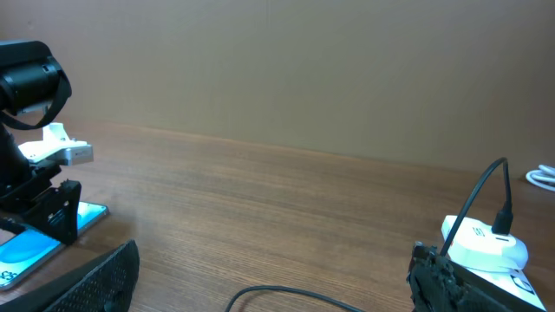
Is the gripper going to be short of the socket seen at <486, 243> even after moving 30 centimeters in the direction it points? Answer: no
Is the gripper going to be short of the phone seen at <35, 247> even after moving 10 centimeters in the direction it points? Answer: yes
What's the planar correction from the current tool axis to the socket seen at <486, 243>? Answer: 22.0 centimeters right and 13.4 centimeters down
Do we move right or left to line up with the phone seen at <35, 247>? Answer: left
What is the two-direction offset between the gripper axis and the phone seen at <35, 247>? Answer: 28.7 centimeters left and 16.8 centimeters down
